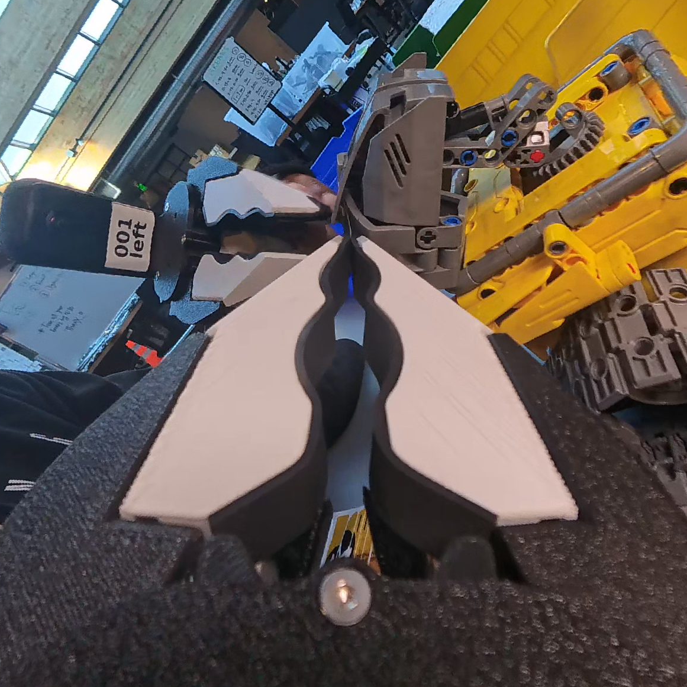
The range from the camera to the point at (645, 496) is 69 mm.
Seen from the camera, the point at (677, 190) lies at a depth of 125 mm.
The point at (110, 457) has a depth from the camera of 74 mm.
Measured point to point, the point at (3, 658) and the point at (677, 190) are 163 mm apart.
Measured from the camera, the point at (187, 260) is 271 mm away.
